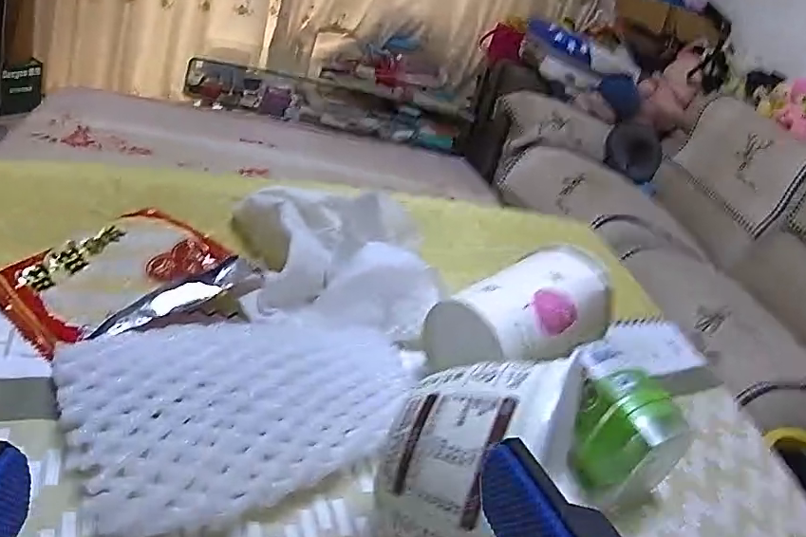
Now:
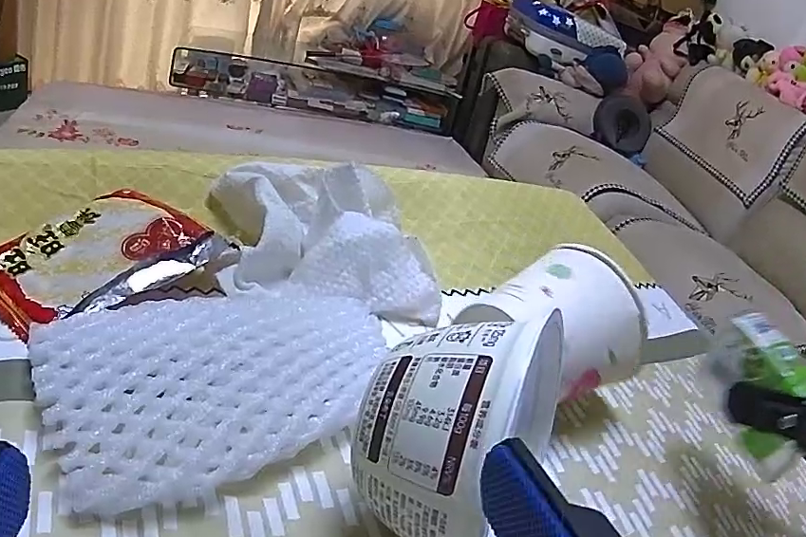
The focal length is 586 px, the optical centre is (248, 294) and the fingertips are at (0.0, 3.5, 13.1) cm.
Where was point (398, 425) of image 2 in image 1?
[423, 462]
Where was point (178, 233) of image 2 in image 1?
[203, 257]
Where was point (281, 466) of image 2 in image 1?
[303, 494]
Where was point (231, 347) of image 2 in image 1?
[257, 375]
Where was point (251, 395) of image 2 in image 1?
[276, 423]
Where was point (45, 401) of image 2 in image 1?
[70, 422]
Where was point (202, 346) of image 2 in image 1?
[229, 373]
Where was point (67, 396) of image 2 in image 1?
[94, 418]
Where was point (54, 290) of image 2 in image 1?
[78, 309]
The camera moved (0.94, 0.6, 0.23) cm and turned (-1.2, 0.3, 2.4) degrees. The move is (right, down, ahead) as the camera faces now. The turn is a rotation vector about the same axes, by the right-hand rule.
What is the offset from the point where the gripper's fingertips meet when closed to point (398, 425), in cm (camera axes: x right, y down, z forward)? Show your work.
Same point in image 1: (423, 462)
Lens distortion: too large to triangulate
Estimated depth ≈ 15.8 cm
Right of the camera ≈ 4.2 cm
Down from the camera ≈ 3.7 cm
Offset = (right, down, depth) - fingertips = (4.2, 3.7, 15.8) - (0.0, 3.5, 13.1) = (4.2, 0.2, 2.7) cm
Would closing now pinch that exact spot? no
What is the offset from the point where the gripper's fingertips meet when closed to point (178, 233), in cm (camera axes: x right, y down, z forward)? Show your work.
Same point in image 1: (203, 257)
Lens distortion: small
Without the rotation = (203, 257) rotated by (1.2, -0.3, -2.4) degrees = (198, 247)
Parallax in x = 198 - 178 = 20 px
Pixels from centre = 198 - 248 = -50 px
Depth = (focal length * move right - pixels from centre * move ahead) / parallax = (586 * 0.94 - (-50) * 0.23) / 20 = (550.84 - (-11.5)) / 20 = 562.34 / 20 = 28.1 cm
Right of the camera = (x - centre x) * depth / focal length = (178 - 248) * 28.1 / 586 = -3.4 cm
Down from the camera = (y - centre y) * depth / focal length = (233 - 294) * 28.1 / 586 = -2.9 cm
Offset = (right, down, depth) - fingertips = (-3.4, -2.9, 28.1) - (0.0, 3.5, 13.1) = (-3.4, -6.4, 15.0) cm
Would closing now pinch that exact spot? no
